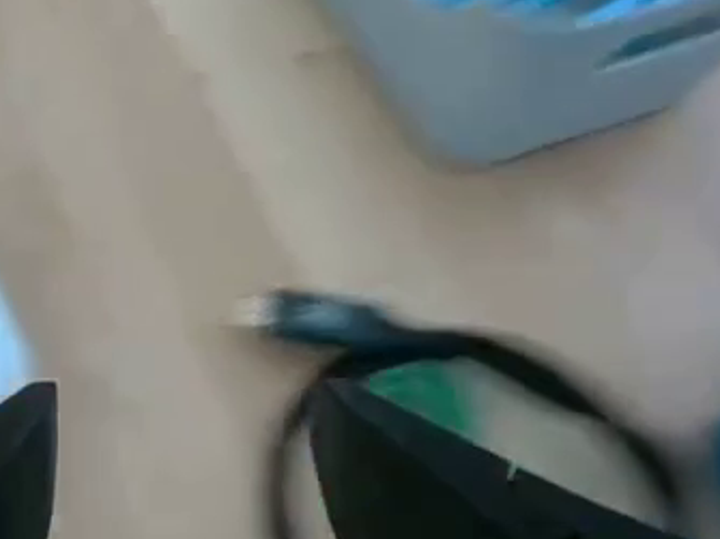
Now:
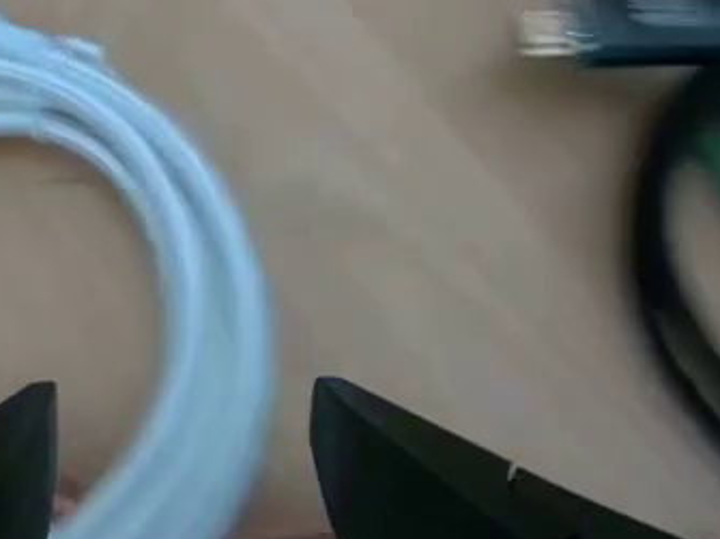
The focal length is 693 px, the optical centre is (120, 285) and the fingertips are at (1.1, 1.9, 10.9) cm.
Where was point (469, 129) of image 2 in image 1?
[198, 362]
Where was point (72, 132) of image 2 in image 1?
out of view
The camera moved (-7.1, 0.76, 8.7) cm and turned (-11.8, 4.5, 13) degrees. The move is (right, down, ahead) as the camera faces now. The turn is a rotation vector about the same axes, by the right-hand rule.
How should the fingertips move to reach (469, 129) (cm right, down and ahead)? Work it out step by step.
Same point in image 1: (198, 362)
Lens distortion: small
Corrected for the turn = (198, 362) rotated by (11.8, -4.5, -13) degrees = (143, 207)
Shift in x = 143 - 469 = -326 px
Pixels from centre = 143 - 120 = 23 px
Depth = (focal length × move right - pixels from centre × move ahead) / shift = (693 × (-7.1) - 23 × 8.7) / (-326) = (-4920.3 - 200.1) / (-326) = -5120.4 / (-326) = 15.7 cm
Right of the camera = (x - centre x) × depth / focal length = (469 - 120) × 15.7 / 693 = 7.9 cm
Down from the camera = (y - centre y) × depth / focal length = (129 - 285) × 15.7 / 693 = -3.5 cm
Offset = (right, down, depth) - fingertips = (7.9, -3.5, 15.7) - (1.1, 1.9, 10.9) = (6.8, -5.4, 4.8) cm
Would closing now pinch that exact spot? no
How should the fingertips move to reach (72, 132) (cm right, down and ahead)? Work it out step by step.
Same point in image 1: out of view, so can't triangulate
Depth ≈ 15.4 cm
Right of the camera = (x - centre x) × depth / focal length = (72 - 120) × 15.4 / 693 = -1.1 cm
Down from the camera = (y - centre y) × depth / focal length = (132 - 285) × 15.4 / 693 = -3.4 cm
Offset = (right, down, depth) - fingertips = (-1.1, -3.4, 15.4) - (1.1, 1.9, 10.9) = (-2.2, -5.3, 4.5) cm
Would closing now pinch that exact spot? no
